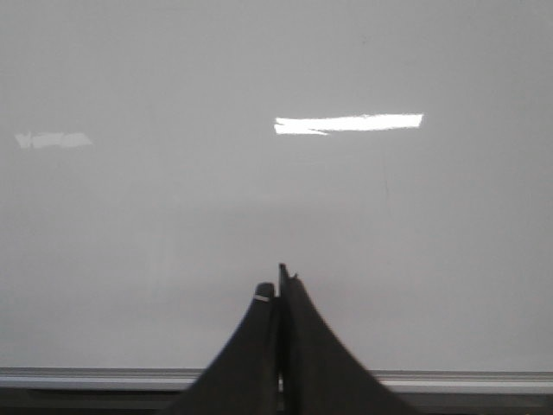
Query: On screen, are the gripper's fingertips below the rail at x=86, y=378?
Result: No.
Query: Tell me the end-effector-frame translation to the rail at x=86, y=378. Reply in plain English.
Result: To get to the rail at x=86, y=378: 170 millimetres to the left, 212 millimetres down and 201 millimetres forward.
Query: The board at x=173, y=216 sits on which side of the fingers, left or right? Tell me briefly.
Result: It's left for the board at x=173, y=216.
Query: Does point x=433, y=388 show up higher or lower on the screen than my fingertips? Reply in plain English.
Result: In the picture, point x=433, y=388 appears lower than the fingertips.
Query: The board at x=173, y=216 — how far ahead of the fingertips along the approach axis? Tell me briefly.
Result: Roughly 230 millimetres ahead of the tips.
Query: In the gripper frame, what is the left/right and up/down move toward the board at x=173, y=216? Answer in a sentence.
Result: It's 89 millimetres to the left and 69 millimetres down in the gripper's frame.
